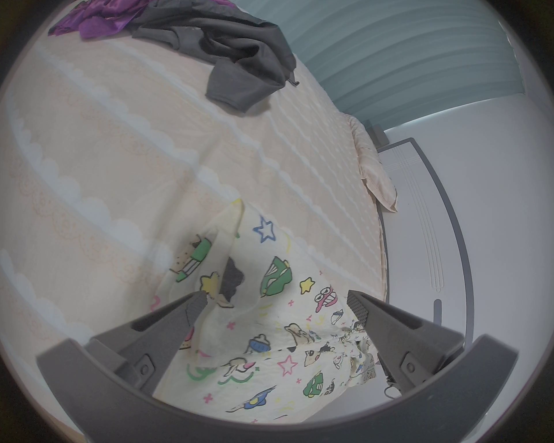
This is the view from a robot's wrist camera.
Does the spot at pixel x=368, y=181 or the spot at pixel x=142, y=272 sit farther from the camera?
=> the spot at pixel x=368, y=181
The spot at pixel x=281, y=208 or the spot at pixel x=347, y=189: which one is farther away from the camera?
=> the spot at pixel x=347, y=189
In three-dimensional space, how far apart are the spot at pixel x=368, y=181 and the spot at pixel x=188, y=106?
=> around 0.770 meters
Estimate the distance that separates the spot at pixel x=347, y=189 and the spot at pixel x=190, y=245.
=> around 0.444 meters
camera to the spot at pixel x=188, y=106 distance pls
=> around 0.118 meters
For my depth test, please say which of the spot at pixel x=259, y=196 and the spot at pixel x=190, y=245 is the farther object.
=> the spot at pixel x=259, y=196
